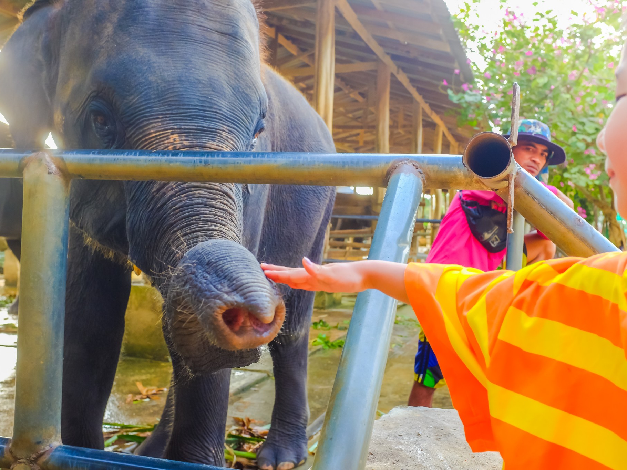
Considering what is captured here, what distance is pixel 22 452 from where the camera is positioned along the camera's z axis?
955 mm

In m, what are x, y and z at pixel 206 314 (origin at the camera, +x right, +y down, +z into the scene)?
(-0.23, 0.17, 1.20)

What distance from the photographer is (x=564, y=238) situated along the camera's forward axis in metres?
1.06

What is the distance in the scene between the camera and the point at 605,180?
20.7ft

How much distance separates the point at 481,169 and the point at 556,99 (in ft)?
20.0

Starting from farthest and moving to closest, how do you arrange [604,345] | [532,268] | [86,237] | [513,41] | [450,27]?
[513,41] > [450,27] > [86,237] > [532,268] > [604,345]

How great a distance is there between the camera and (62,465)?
0.93 m

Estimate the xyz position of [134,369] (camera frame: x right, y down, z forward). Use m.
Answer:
(-1.35, 1.01, 4.30)

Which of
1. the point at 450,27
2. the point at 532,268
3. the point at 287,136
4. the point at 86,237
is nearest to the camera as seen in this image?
the point at 532,268

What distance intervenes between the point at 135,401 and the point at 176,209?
2.21 meters

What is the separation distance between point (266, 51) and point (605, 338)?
2.55 metres

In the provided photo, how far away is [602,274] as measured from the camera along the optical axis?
0.76 metres

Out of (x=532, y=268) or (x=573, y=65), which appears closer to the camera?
(x=532, y=268)

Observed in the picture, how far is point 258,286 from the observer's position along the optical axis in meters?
1.18

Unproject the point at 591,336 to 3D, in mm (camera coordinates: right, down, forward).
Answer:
(356, 131, 731)

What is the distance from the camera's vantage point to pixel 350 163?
93 centimetres

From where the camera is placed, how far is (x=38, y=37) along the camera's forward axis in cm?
235

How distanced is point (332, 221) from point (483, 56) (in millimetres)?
7296

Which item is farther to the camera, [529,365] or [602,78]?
[602,78]

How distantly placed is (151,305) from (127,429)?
1565 mm

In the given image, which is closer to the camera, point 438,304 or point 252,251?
point 438,304

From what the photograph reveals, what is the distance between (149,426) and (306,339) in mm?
1015

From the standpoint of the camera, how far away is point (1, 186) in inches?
251
